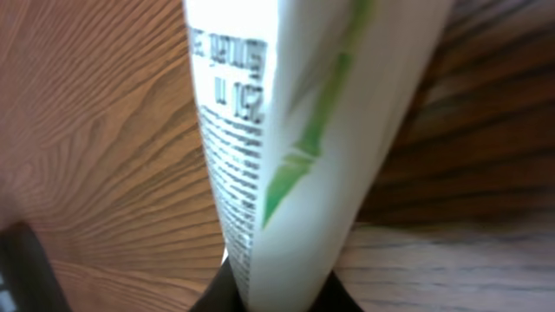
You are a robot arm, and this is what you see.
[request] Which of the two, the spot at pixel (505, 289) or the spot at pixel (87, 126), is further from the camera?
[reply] The spot at pixel (87, 126).
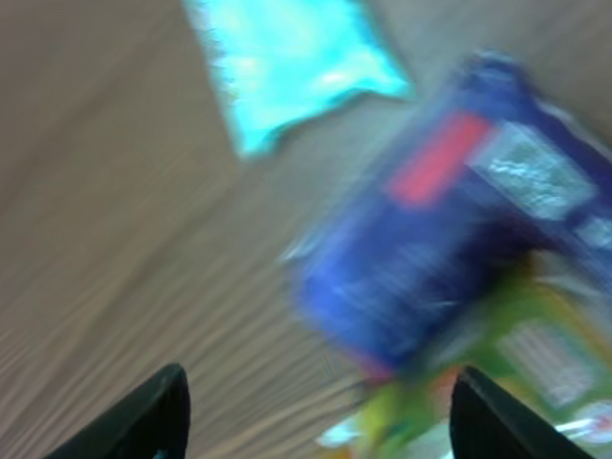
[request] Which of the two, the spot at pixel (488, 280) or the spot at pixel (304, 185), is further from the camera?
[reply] The spot at pixel (304, 185).
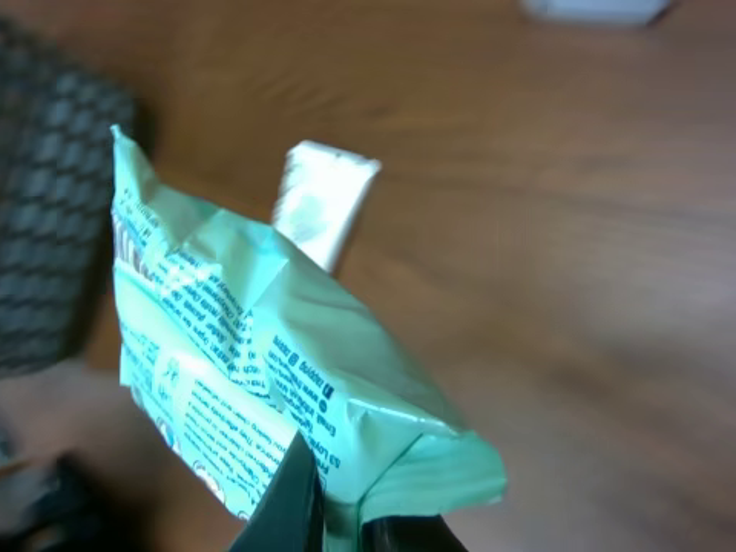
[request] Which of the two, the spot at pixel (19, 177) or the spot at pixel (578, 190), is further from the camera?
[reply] The spot at pixel (19, 177).
